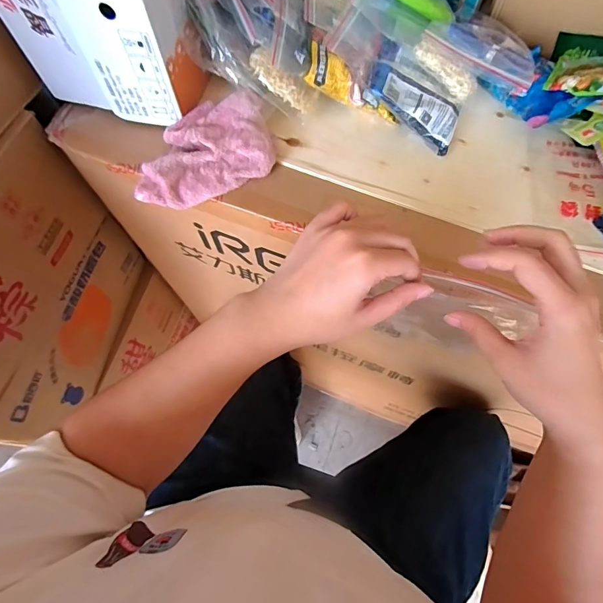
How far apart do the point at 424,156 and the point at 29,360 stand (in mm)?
642

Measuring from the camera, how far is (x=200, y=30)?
46.8 cm

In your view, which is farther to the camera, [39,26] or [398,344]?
[398,344]

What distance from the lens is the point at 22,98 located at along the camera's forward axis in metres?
0.512

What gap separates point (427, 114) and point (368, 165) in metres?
0.091

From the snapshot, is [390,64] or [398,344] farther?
[398,344]

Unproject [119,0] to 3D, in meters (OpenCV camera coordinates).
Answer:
(-0.166, -0.277, 0.384)

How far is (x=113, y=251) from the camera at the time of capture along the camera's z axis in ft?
2.544

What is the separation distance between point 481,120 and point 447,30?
0.379ft

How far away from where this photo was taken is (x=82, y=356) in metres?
0.754

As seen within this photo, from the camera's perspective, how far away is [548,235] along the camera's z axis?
258 mm

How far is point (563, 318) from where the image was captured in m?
0.228

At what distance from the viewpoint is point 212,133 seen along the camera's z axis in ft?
1.560

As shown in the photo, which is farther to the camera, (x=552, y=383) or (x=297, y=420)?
(x=297, y=420)

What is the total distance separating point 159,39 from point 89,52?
8.2 centimetres

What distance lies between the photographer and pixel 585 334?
8.83 inches

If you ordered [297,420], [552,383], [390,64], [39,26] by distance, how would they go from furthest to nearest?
[297,420] → [390,64] → [39,26] → [552,383]

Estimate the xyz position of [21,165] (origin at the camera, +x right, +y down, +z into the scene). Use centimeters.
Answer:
(-34.3, -16.6, 51.6)

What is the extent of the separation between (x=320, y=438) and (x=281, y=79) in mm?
904

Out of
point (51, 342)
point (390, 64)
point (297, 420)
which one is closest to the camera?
point (390, 64)

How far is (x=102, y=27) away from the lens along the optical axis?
408 mm

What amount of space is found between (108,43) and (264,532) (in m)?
0.483

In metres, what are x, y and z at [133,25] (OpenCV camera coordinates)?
(-0.161, -0.268, 0.403)
